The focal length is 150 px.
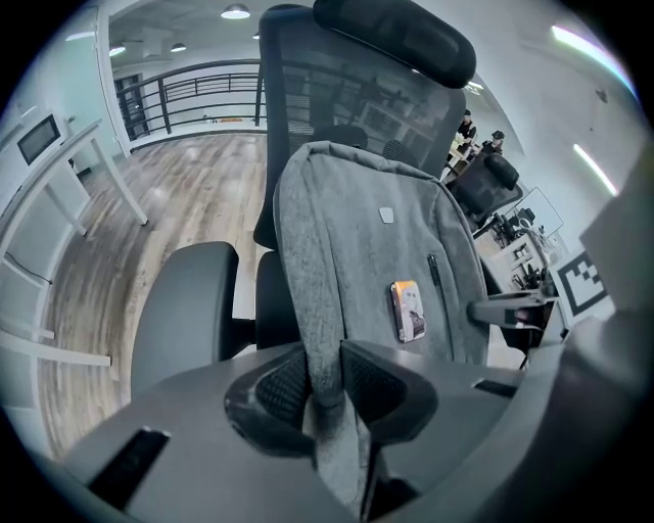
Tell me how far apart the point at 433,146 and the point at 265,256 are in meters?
0.532

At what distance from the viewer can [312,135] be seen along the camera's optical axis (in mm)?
234

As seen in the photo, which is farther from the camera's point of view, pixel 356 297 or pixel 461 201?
pixel 461 201

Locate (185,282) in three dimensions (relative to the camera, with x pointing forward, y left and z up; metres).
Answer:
(0.114, 0.132, -0.017)

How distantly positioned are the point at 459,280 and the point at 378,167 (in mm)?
204

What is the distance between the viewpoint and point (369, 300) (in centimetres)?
15.6

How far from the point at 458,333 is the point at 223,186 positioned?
1.590m

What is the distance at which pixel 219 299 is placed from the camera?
4.62 inches

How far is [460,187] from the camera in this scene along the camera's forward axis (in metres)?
1.035

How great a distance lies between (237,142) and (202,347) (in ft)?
7.875

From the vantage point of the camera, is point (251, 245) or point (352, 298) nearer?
point (352, 298)

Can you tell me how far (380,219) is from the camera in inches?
7.21

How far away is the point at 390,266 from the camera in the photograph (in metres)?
0.175

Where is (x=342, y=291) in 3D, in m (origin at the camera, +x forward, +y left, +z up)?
(0.148, -0.015, -0.027)

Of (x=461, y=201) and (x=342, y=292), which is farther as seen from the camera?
(x=461, y=201)

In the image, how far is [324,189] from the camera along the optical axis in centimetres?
16.6

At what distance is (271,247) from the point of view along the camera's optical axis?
1.311 feet
